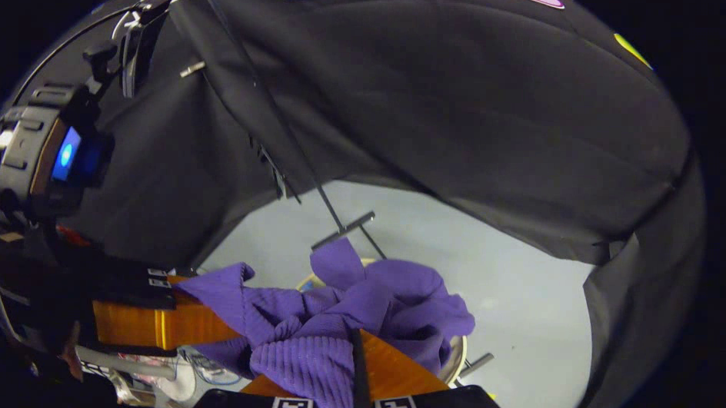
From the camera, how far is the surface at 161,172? 77.0cm
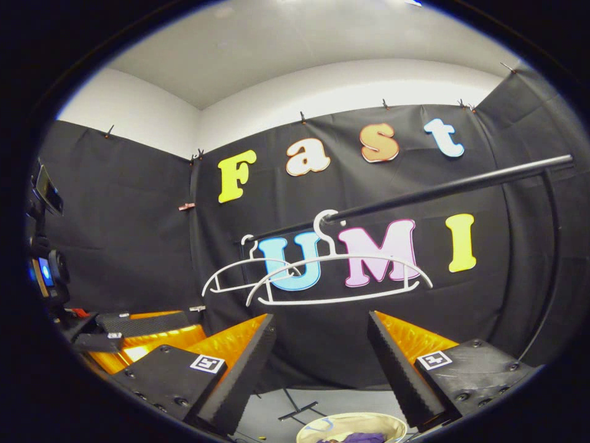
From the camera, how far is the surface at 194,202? 114.6cm
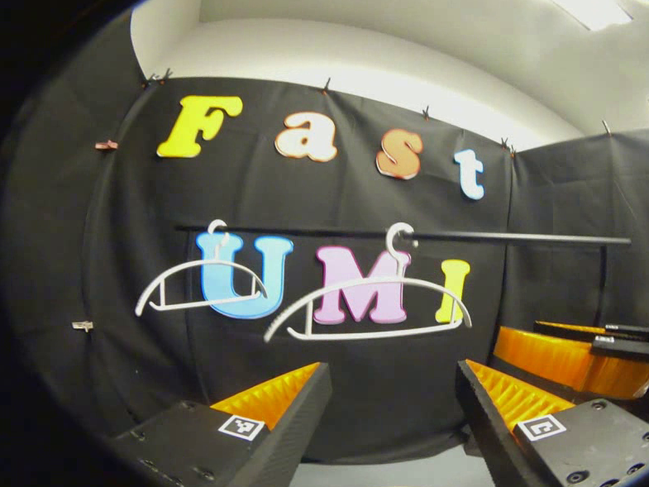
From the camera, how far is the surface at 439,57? 155.6cm
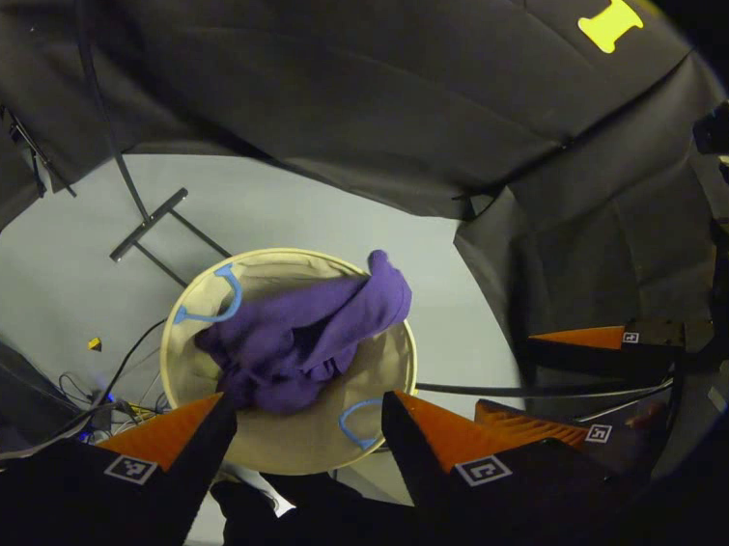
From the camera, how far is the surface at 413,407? 13.5cm
